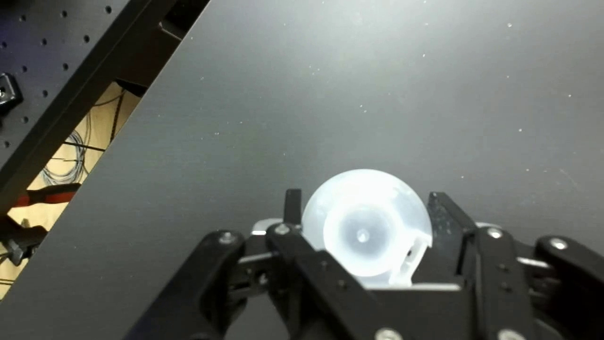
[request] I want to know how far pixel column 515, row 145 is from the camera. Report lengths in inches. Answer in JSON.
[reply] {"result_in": 9.4}
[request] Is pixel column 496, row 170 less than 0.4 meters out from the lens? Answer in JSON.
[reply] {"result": true}
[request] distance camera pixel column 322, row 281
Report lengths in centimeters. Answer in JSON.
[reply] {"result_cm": 8.8}
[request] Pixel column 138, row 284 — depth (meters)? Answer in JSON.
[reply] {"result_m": 0.305}
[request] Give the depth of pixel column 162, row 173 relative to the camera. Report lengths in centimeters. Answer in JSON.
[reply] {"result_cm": 29.4}
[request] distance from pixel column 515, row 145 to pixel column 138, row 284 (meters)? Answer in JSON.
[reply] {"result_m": 0.320}
